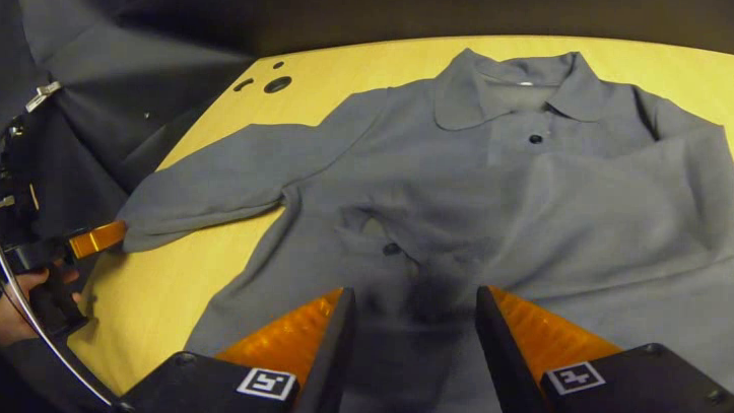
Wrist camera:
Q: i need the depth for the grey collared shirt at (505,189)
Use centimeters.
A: 26.6
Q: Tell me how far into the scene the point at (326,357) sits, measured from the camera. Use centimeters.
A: 9.7
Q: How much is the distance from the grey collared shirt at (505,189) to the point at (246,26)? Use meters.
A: 0.593
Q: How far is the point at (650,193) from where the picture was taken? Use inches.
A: 8.2
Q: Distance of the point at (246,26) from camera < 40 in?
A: Yes.
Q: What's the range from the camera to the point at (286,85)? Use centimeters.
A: 53.2
